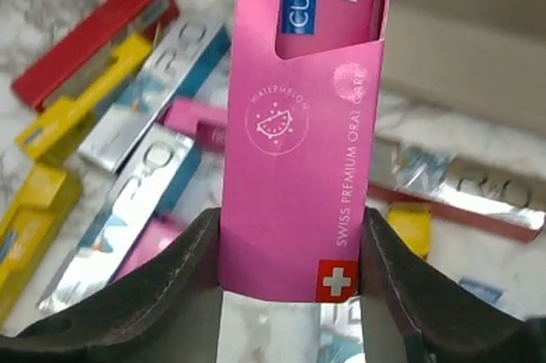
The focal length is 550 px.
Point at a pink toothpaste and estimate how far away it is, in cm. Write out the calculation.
Position in the image: (310, 20)
Opposite edges: (233, 46), (383, 59)
Size in pixels = √((383 - 233)² + (59 - 46)²) = 151 px
Actual size ≈ 3.5 cm
Depth = focal length × actual size / size in pixels = 550 × 3.5 / 151 = 12.7 cm
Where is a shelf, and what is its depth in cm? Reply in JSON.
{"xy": [521, 20], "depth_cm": 55.6}
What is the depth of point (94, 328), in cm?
7.3
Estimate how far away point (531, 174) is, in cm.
51.7
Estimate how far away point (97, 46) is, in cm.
54.9
